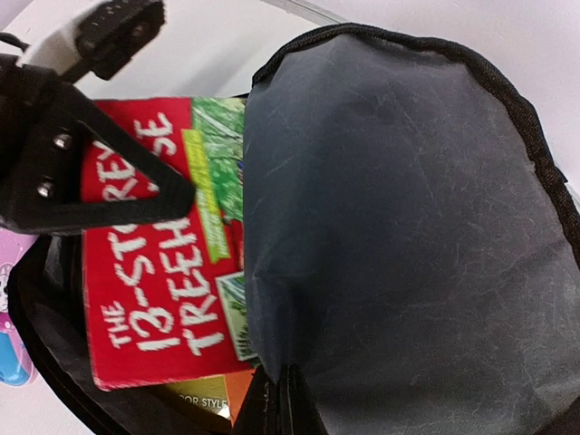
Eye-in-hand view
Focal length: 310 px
### How far from the camera would you say the surface at <62, 373> is? Give it in cm.
17.0

### the depth at the red book at <154, 272>? Give it in cm.
12.0

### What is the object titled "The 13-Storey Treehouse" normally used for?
It is normally used for reading.

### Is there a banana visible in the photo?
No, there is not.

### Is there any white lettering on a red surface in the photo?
Yes, there is.

